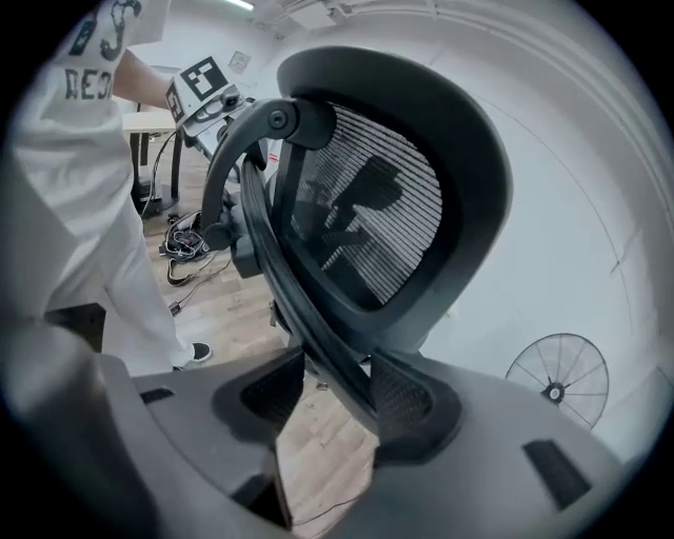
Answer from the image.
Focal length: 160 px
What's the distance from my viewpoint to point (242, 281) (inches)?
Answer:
42.8in
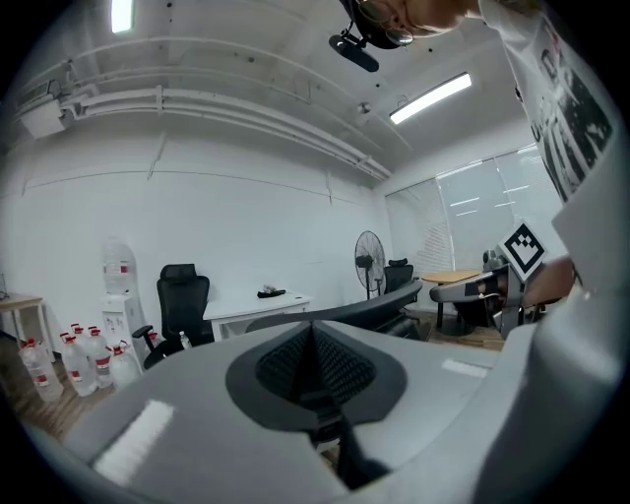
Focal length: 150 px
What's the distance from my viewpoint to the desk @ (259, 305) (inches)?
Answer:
46.7in
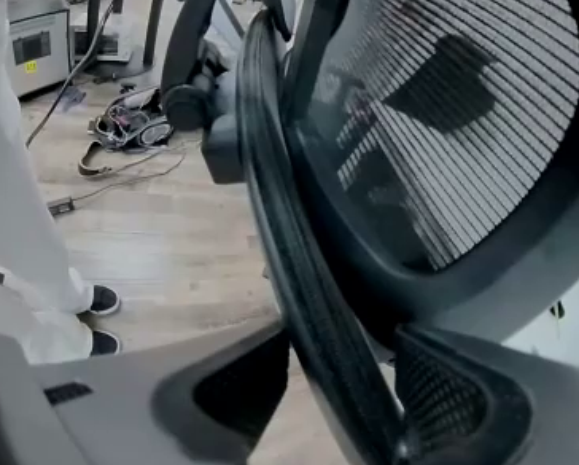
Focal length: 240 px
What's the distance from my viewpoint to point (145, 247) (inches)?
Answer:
38.8in
